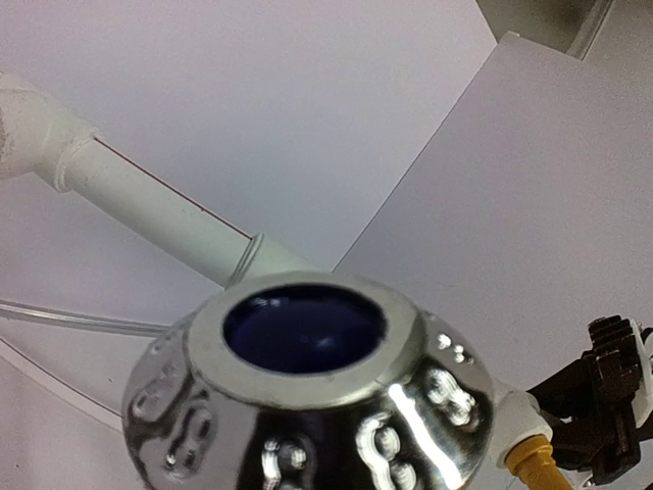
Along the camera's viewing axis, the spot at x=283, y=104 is 52.2 cm out.
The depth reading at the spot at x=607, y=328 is 13.5 cm.
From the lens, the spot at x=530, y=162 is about 60.7 cm away.
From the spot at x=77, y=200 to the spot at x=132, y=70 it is 19.8 cm.
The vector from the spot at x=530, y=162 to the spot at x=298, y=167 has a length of 46.7 cm.
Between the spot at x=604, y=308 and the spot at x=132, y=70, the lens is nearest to the spot at x=132, y=70.
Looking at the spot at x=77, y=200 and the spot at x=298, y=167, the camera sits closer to the spot at x=77, y=200.
